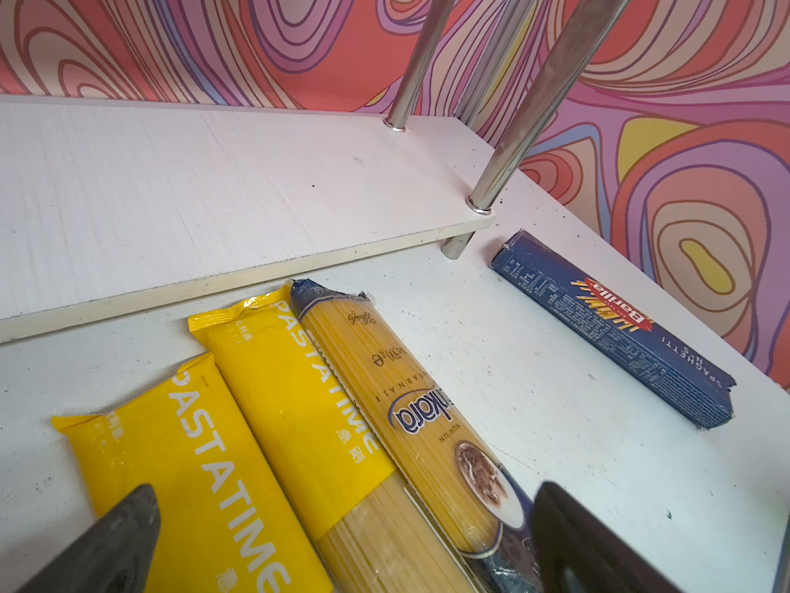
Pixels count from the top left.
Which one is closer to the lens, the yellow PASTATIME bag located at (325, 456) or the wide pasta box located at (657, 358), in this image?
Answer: Pretty sure it's the yellow PASTATIME bag.
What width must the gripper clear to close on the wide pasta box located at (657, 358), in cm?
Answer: 6.1 cm
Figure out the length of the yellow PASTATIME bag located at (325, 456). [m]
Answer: Maybe 0.158 m.
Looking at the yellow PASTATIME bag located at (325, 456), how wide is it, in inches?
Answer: The yellow PASTATIME bag located at (325, 456): about 2.5 in.
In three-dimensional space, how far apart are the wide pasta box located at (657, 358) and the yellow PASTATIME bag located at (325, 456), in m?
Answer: I get 0.384 m.
